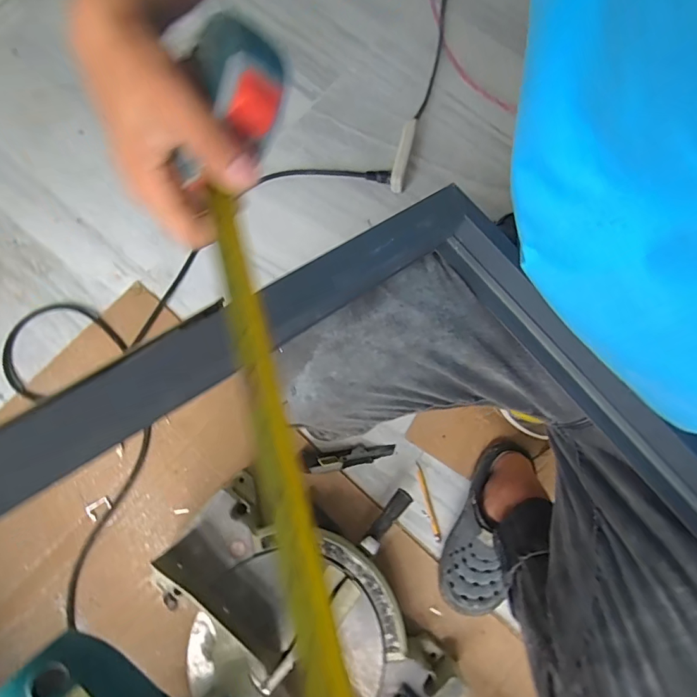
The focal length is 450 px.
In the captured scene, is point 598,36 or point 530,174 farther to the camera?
point 530,174

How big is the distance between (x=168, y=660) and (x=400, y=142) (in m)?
0.968

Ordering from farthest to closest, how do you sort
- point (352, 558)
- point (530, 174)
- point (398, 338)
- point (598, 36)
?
point (352, 558) → point (398, 338) → point (530, 174) → point (598, 36)

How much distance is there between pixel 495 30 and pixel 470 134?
231mm

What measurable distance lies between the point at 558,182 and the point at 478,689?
76.7 centimetres

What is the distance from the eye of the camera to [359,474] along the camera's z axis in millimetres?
767

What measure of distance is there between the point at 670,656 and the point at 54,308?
3.166 feet

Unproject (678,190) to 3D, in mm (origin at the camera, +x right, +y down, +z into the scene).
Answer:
(184, -88, 249)

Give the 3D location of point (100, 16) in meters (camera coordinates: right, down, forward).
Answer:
(-0.125, -0.167, 0.226)

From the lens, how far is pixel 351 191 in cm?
86.5

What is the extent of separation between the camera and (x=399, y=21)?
962mm

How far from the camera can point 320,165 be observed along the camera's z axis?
0.855 meters

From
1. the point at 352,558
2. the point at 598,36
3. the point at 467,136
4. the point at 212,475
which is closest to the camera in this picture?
the point at 598,36

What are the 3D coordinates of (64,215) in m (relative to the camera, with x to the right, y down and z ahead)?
(-0.555, -0.260, 0.874)

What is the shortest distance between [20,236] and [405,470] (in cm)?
83.6

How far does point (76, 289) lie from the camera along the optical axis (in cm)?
82.7

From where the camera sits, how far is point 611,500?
0.415m

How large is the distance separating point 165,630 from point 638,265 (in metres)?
0.806

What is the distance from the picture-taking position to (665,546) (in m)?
0.378

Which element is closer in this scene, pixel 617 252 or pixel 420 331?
pixel 617 252

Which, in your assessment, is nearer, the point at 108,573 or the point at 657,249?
the point at 657,249

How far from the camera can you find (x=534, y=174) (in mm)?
325

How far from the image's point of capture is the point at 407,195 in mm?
872
